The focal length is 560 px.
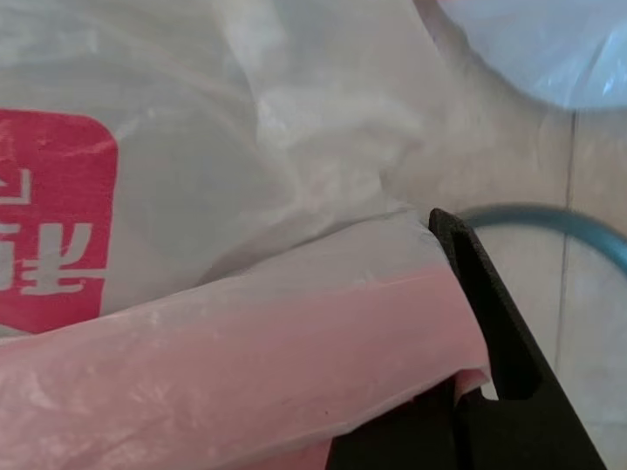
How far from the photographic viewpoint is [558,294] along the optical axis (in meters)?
0.36

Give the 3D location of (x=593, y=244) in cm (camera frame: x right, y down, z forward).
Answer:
(18.8, 0.6, 35.9)

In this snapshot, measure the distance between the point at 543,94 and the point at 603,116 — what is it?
0.07 m

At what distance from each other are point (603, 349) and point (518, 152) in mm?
147

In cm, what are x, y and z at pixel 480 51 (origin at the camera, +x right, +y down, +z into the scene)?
(10.0, -11.0, 32.9)

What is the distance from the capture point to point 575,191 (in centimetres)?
36.3

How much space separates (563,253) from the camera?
1.188 feet

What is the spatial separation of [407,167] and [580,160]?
120mm

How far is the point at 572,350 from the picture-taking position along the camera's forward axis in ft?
1.19

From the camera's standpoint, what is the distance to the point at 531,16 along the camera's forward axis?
0.28 m

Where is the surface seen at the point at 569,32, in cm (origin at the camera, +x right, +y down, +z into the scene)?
(13.2, -10.5, 27.8)

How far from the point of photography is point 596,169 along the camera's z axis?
0.36m

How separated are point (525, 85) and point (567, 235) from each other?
0.350 feet

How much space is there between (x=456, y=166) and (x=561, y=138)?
76 mm

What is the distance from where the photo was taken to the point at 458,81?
1.185 ft

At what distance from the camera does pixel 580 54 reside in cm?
28.8

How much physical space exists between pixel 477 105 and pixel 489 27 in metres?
0.06

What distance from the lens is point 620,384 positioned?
1.188 feet
